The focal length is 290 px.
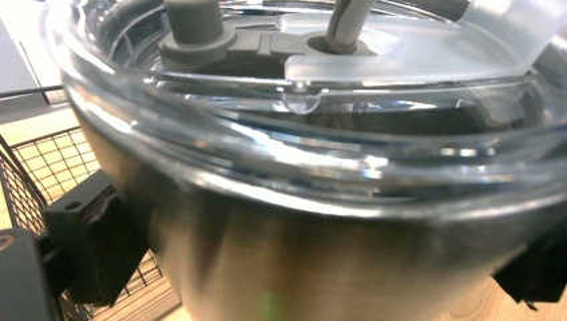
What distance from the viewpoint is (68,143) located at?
0.366m

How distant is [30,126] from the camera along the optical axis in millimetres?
385

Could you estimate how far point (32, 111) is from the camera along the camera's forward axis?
143.2 centimetres

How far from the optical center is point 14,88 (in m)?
1.410

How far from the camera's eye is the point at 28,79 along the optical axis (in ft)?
4.721

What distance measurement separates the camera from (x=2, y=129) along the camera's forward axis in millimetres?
377

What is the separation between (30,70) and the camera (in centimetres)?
144.1

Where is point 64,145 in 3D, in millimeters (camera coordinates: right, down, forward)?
(-276, -20, 364)

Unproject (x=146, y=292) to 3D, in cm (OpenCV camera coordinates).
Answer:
(-11.4, 10.9, 23.9)

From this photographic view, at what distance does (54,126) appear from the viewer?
0.390m

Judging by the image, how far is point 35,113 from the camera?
1.432 meters
